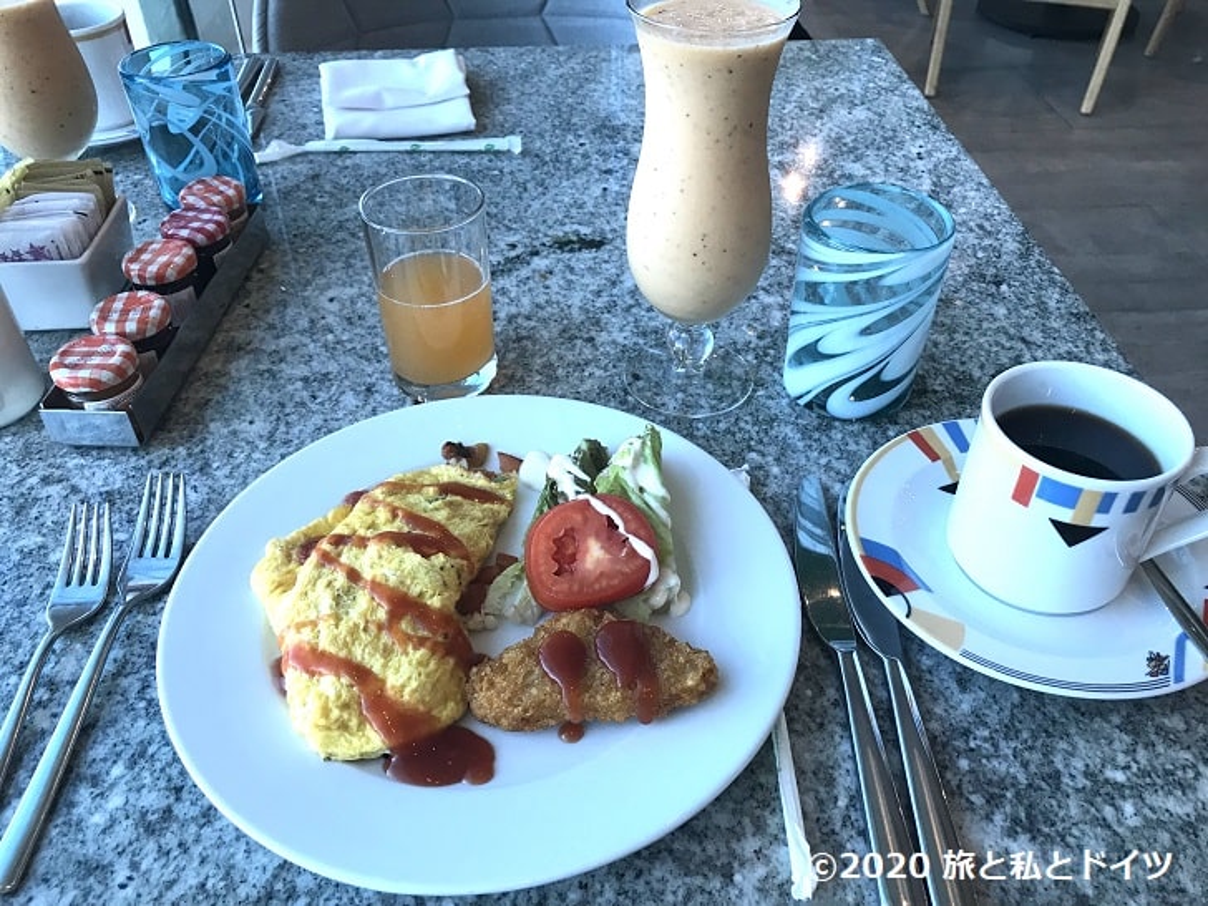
The extra depth of the white condiment box at 166,367 over the omelette at 380,606 is 13 centimeters.
In the real scene, the silver knife at 855,689 and the blue patterned drinking glass at 865,297 are separated by 20 centimeters, point to point.
The camera sees the glass of orange juice at 432,282 at a depth of 71 centimeters.
The range from the camera to the white plate at 531,769 is 53 centimeters.
As for the spot at 1031,312 and the silver knife at 855,689, the farther away is the spot at 1031,312.
